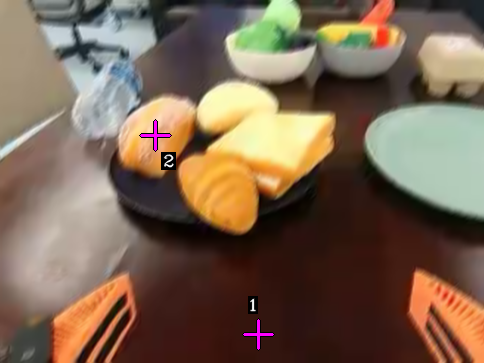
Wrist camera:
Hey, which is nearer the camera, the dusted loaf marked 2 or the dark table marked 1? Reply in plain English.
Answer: Looking at the dusted loaf marked 2 and the dark table marked 1, what sits nearer the lens is the dark table.
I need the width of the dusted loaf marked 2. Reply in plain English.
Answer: The dusted loaf marked 2 is approximately 0.070 meters in width.
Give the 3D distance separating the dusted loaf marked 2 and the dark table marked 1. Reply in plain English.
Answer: The segment joining the dusted loaf marked 2 and the dark table marked 1 has a length of 0.247 meters.
